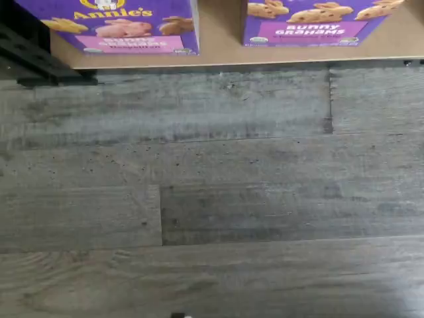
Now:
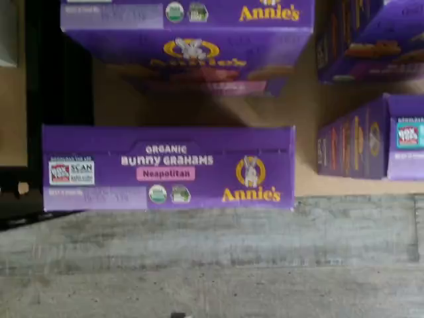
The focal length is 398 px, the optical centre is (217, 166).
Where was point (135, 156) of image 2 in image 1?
out of view
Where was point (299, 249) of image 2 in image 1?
[232, 125]
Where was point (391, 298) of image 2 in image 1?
[309, 164]
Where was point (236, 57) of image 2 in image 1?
out of view
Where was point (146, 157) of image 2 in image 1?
out of view
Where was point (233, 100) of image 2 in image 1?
out of view
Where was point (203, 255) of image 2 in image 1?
[149, 131]
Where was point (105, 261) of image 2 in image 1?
[62, 138]
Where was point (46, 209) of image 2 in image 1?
out of view
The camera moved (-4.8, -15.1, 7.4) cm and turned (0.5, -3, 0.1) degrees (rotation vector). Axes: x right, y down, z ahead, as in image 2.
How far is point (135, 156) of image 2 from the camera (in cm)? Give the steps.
Match in image 1: out of view, so can't triangulate
Estimated depth ~ 21.4 cm
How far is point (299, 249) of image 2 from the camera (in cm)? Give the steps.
Match in image 1: (232, 125)
Lens distortion: small
With the camera's turn undone = (232, 125) rotated by (-0.5, 3, -0.1) degrees = (253, 128)
Shift in y = 128 - 249 = -121 px
Pixels from centre = 128 - 166 = -38 px
Depth = (focal length * move down - pixels from centre * move ahead) / shift = (398 * (-15.1) - (-38) * 7.4) / (-121) = (-6009.8 - (-281.2)) / (-121) = -5728.6 / (-121) = 47.3 cm
